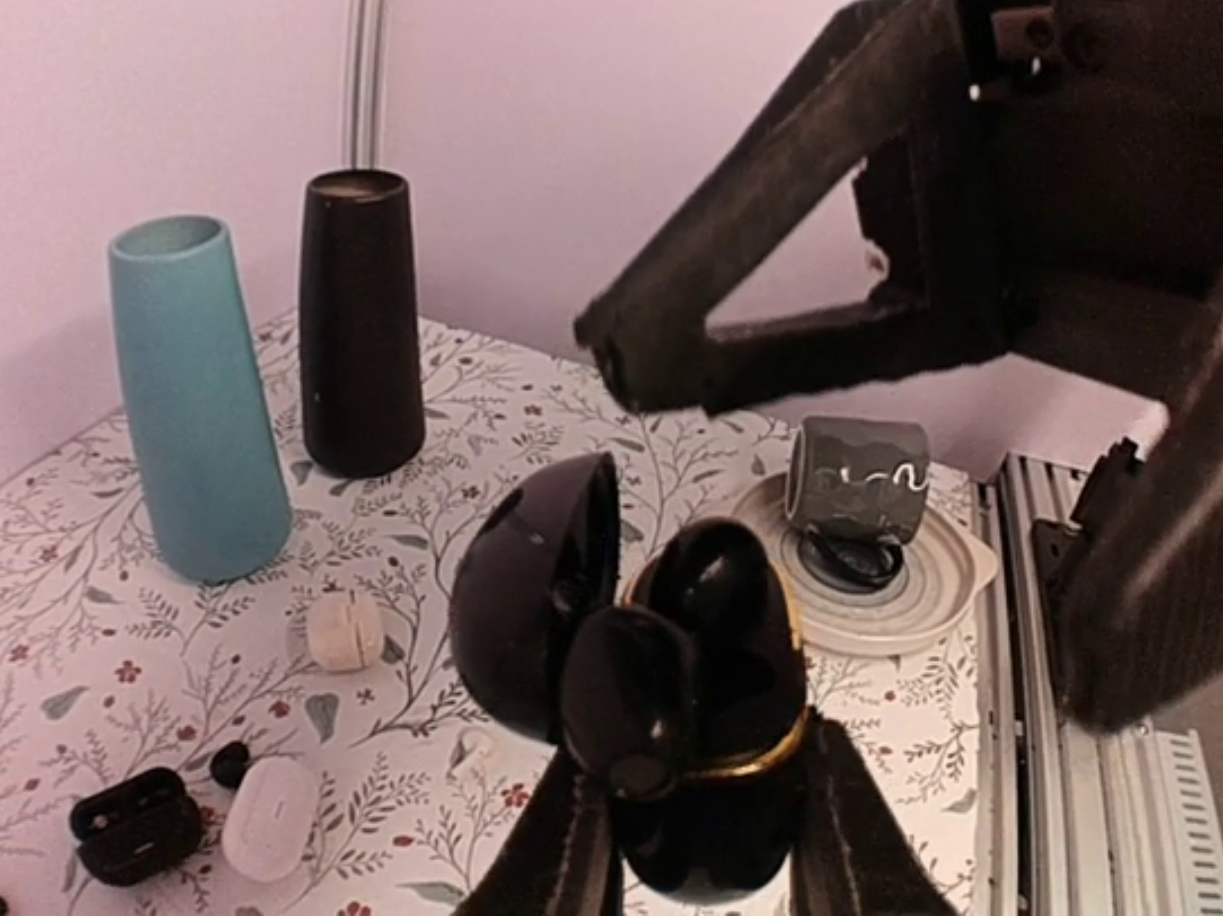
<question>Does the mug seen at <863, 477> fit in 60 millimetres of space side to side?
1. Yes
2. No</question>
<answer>2.</answer>
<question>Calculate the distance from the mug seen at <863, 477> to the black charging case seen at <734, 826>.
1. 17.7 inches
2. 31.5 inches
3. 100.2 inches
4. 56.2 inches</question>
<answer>1.</answer>
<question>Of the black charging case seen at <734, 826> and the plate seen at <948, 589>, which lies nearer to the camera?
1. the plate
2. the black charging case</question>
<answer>2.</answer>
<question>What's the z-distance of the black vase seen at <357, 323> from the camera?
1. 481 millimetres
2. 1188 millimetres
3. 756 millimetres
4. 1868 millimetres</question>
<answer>1.</answer>
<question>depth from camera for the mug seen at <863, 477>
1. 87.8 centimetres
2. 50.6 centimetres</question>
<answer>2.</answer>
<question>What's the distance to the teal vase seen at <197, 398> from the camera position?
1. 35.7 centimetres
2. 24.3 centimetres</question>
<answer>1.</answer>
